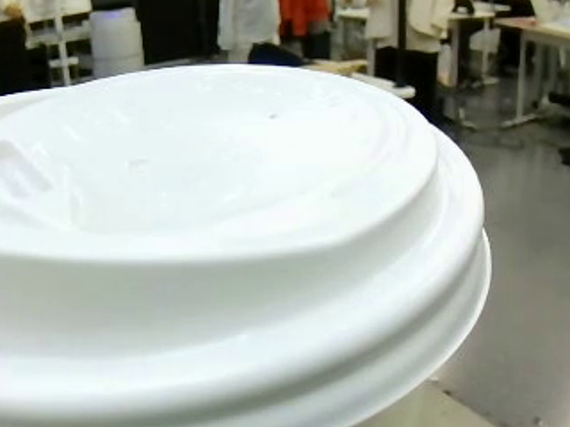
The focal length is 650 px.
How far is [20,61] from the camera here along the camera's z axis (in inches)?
153.53

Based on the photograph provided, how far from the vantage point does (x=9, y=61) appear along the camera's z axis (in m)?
3.852

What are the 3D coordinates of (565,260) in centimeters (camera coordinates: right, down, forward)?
(133.2, 19.9, 287.5)

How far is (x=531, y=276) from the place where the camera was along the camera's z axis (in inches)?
108.49

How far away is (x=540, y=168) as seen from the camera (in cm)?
400.6

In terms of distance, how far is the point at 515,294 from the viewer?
2606 millimetres

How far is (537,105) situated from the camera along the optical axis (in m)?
5.118

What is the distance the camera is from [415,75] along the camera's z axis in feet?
10.282

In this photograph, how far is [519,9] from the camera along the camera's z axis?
5384 mm

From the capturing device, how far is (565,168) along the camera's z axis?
398.5 cm
